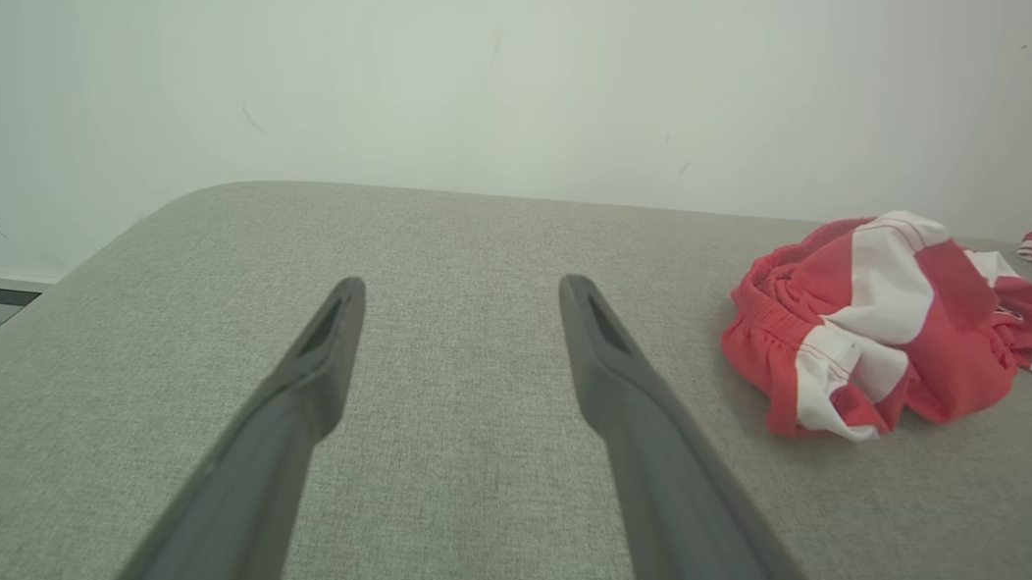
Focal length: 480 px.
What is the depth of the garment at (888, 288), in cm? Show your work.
True size ≈ 10.2 cm
Opposite edges: (872, 218), (917, 413)
Size in pixels = √((917 − 872)² + (413 − 218)²) = 200 px
Distance = focal length × true size / size in pixels = 480 × 10.2 / 200 = 24.5 cm
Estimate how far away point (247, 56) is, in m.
0.590
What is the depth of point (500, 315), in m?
0.307
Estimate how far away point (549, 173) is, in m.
0.645
